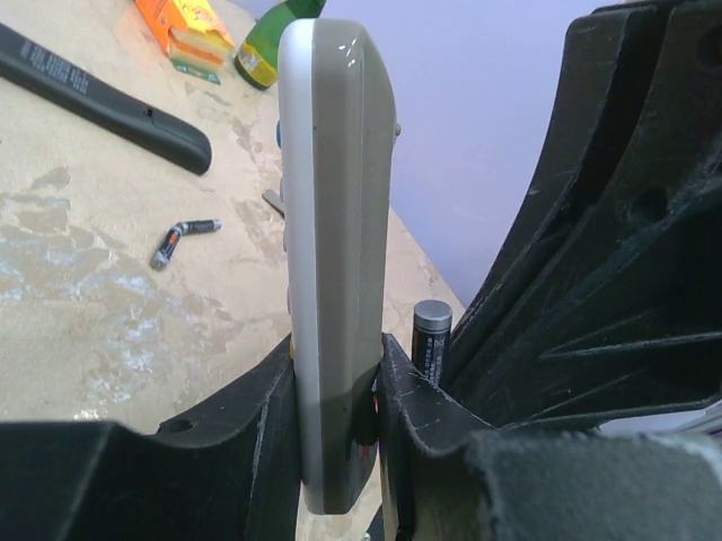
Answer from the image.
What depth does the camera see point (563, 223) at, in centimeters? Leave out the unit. 11.8
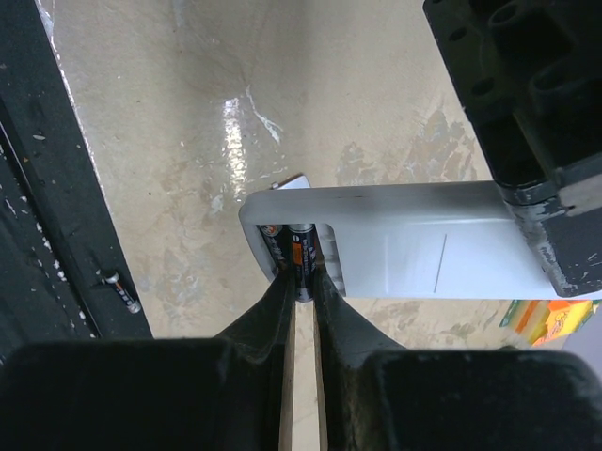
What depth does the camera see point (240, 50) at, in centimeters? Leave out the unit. 22.8
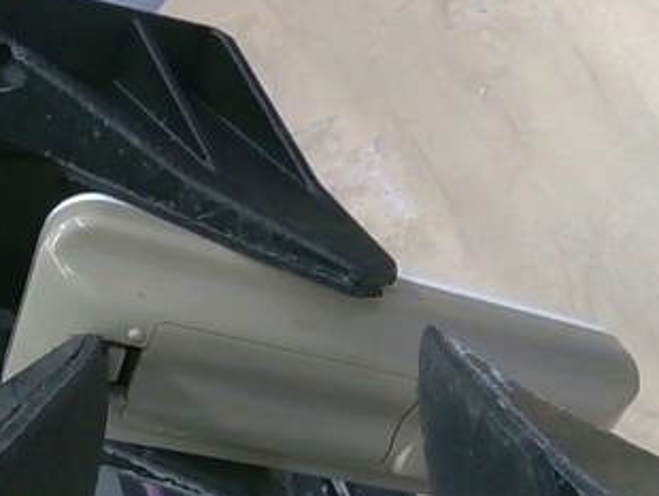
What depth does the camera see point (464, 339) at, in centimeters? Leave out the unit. 16.8
